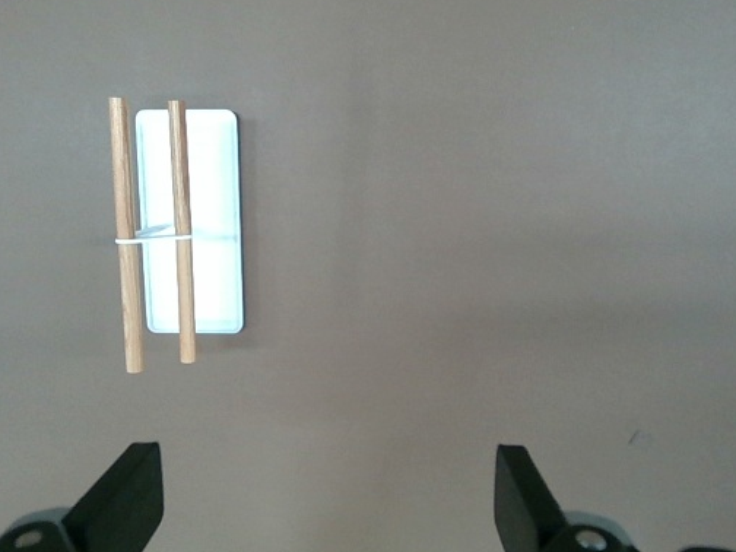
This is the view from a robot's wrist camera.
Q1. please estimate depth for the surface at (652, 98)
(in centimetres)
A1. 59.2 centimetres, roughly.

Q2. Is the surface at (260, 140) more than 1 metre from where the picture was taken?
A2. No

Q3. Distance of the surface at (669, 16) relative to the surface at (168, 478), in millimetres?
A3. Estimated: 750 millimetres.

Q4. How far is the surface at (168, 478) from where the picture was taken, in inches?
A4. Around 26.2 inches.

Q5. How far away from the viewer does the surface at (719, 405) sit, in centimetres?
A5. Maybe 65.0 centimetres.

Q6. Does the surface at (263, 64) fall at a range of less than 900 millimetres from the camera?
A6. Yes

